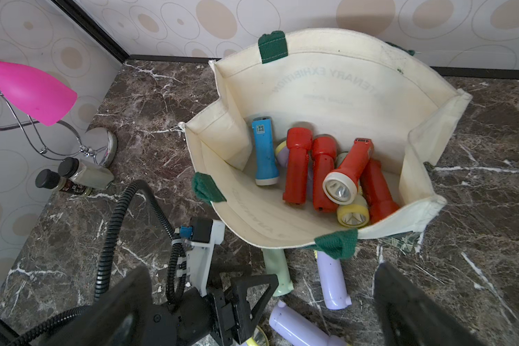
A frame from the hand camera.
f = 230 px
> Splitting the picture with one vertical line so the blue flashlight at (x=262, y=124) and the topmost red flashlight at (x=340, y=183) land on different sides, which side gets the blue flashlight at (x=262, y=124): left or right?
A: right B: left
B: left
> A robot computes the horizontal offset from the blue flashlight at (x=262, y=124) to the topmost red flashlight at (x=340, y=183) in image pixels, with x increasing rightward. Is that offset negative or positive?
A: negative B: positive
B: positive
